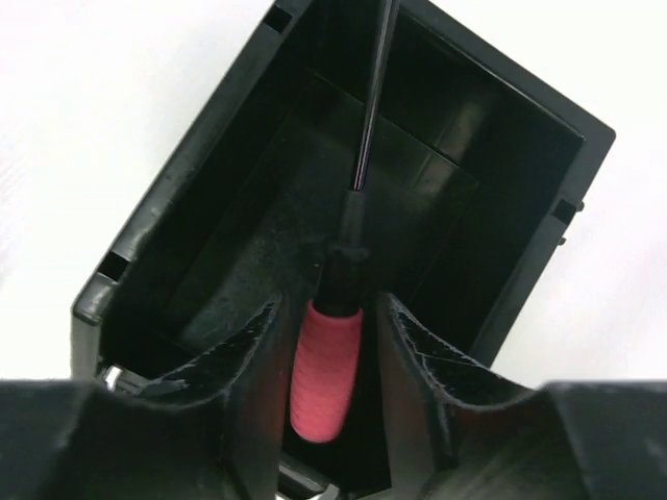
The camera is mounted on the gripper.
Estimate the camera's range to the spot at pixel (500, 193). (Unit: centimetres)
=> 19.7cm
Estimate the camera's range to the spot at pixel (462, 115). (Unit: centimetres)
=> 18.8cm
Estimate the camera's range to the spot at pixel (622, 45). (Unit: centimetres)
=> 24.2cm
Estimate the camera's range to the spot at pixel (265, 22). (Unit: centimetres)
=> 13.7cm
